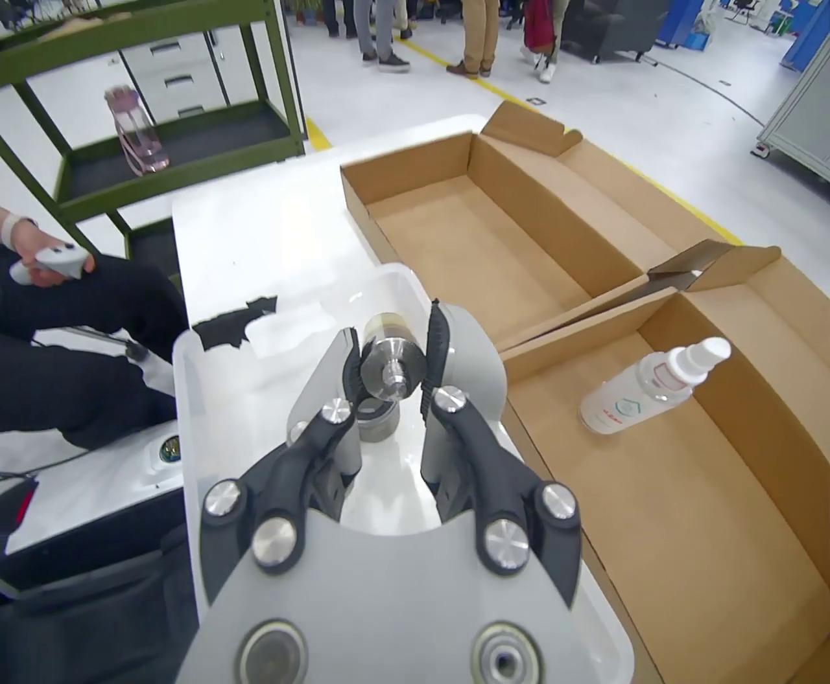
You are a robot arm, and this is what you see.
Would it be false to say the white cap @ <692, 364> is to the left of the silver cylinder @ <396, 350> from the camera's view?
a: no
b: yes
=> b
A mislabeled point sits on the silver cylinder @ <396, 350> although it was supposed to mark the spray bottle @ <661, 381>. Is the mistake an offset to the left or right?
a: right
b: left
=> b
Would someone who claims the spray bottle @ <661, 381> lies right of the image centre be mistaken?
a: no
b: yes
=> a
